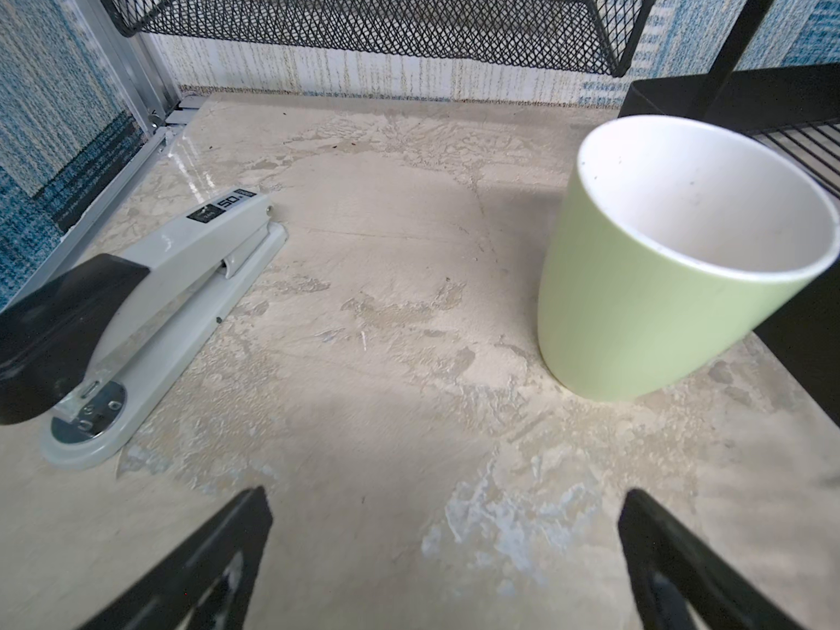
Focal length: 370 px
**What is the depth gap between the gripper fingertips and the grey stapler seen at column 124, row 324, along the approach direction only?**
73 mm

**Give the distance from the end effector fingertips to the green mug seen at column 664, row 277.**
88 mm

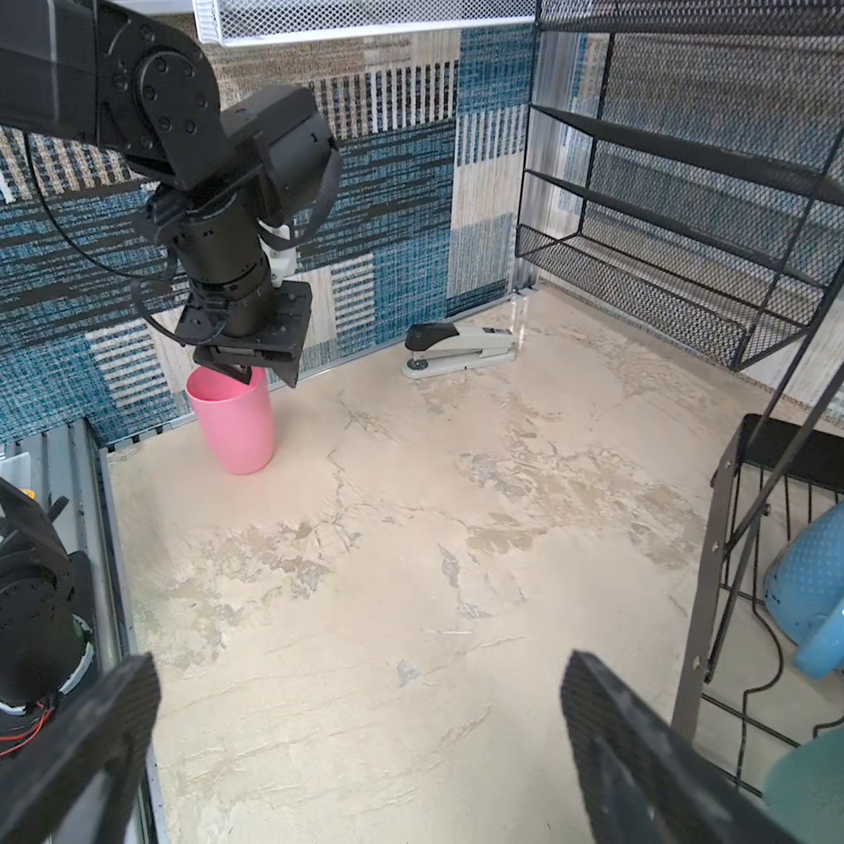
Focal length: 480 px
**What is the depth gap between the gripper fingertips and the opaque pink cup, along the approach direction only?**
360 mm

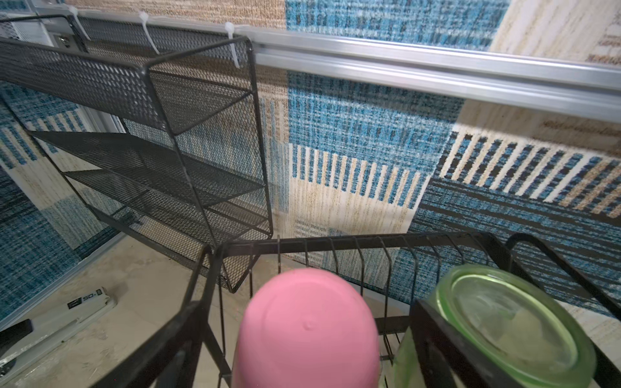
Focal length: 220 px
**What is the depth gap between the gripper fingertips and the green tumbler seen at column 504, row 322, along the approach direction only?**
14 mm

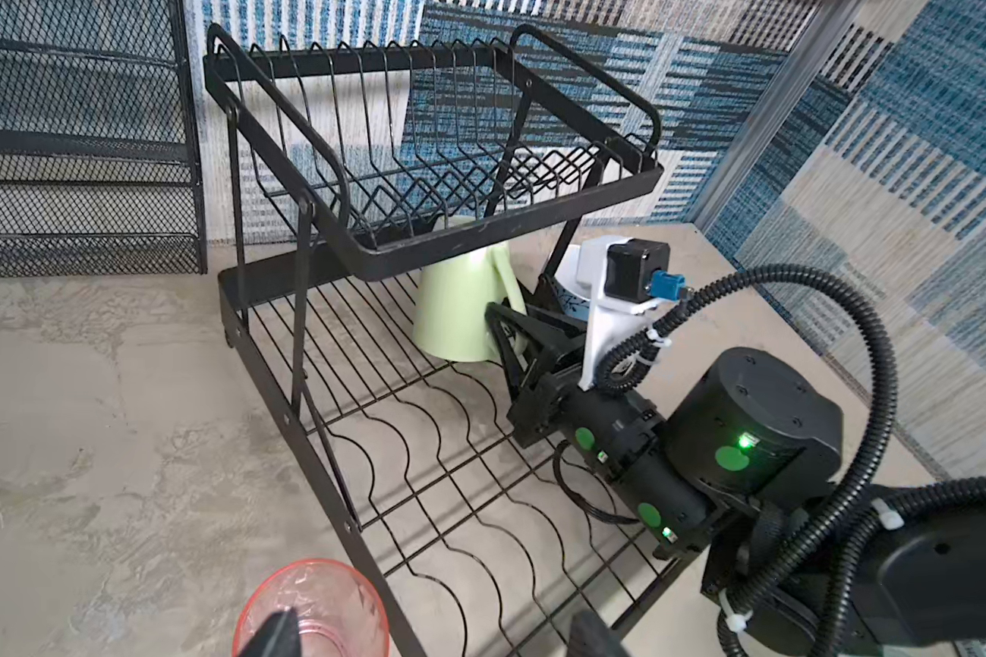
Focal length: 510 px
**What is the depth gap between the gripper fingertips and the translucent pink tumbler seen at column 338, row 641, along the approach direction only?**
173 mm

